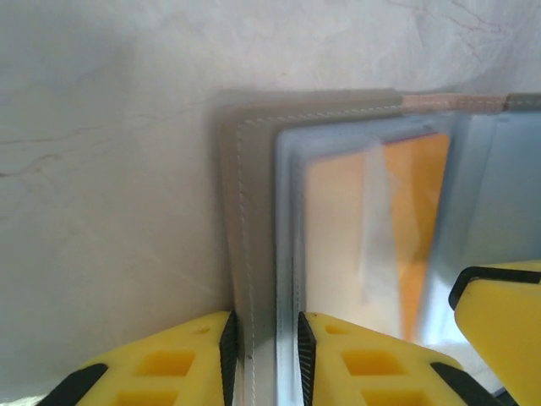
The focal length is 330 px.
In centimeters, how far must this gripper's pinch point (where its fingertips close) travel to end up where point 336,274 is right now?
2.7

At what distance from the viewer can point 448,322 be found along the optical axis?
146 millimetres

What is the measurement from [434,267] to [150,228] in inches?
4.20

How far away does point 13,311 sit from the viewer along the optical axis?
0.065 metres

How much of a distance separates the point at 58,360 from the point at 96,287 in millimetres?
19

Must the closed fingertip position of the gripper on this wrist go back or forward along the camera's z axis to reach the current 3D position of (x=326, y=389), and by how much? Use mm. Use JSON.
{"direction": "back", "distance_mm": 31}

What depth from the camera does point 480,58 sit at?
0.115 metres

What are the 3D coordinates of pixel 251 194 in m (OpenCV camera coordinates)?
(-0.004, -0.003, 0.084)

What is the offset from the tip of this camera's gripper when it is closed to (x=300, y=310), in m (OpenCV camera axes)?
(0.010, -0.003, 0.007)

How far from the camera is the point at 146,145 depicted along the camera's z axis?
0.068 metres

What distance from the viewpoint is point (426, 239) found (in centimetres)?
11.9

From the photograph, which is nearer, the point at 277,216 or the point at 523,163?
the point at 277,216

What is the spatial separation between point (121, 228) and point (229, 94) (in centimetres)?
3.8

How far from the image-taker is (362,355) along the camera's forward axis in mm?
69

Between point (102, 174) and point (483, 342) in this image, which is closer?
point (102, 174)

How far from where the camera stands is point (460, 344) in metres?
0.158

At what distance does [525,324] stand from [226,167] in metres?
0.082

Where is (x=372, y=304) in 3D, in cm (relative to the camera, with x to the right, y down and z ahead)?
(3.7, 3.5, 11.5)

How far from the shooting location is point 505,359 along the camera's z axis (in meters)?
0.082

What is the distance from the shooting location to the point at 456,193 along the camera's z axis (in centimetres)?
12.1

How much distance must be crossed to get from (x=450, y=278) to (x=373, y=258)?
5.0 cm

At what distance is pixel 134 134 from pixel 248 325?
0.059 meters

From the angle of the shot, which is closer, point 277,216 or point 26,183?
point 26,183

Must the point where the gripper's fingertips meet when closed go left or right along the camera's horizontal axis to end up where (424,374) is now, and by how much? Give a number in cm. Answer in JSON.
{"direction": "right", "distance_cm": 2.7}

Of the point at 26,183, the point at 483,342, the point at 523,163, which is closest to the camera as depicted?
the point at 26,183

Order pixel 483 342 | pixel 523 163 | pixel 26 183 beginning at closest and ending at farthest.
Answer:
pixel 26 183 → pixel 483 342 → pixel 523 163

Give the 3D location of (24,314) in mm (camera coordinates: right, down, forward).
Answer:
(-49, 22, 67)
